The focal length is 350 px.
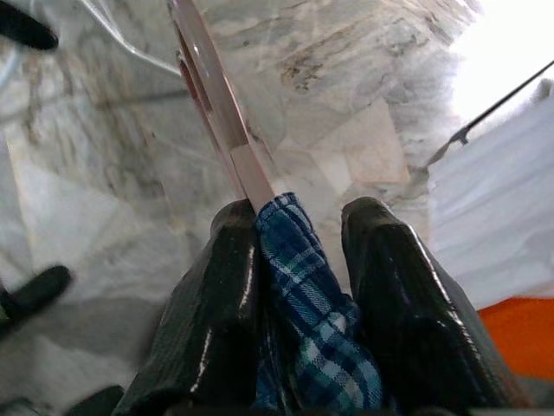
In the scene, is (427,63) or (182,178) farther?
(427,63)

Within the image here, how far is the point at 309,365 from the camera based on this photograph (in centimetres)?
6.4

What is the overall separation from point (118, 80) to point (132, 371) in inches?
30.65

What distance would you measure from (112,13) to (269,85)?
0.546 m

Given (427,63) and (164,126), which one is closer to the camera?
(164,126)

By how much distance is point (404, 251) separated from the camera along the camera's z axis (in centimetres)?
6.7

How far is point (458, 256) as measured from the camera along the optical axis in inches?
32.22

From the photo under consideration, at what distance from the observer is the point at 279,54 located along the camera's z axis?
1203 millimetres

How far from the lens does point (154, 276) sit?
812 millimetres

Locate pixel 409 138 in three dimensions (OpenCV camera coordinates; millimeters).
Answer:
(446, -223, 1178)

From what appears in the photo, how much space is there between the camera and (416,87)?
4.259 ft

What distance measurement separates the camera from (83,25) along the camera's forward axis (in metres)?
1.070

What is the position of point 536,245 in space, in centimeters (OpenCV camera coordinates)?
(48.0, 7.6, 64.5)

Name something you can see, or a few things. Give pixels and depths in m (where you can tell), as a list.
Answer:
- pink bar (221, 113)
- plaid cloth (312, 339): 0.066 m

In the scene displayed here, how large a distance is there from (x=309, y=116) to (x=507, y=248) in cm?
66.0

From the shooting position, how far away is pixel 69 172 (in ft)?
2.860

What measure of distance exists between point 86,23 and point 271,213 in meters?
1.284
